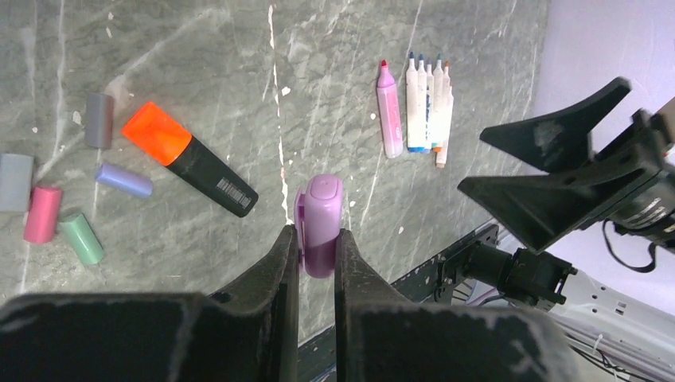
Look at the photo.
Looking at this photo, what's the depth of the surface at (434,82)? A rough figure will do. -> 413 mm
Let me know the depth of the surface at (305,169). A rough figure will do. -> 317 mm
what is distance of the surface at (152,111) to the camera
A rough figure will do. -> 206 mm
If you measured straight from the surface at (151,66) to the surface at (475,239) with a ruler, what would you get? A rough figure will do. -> 552 mm
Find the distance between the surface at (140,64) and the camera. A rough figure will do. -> 210 mm
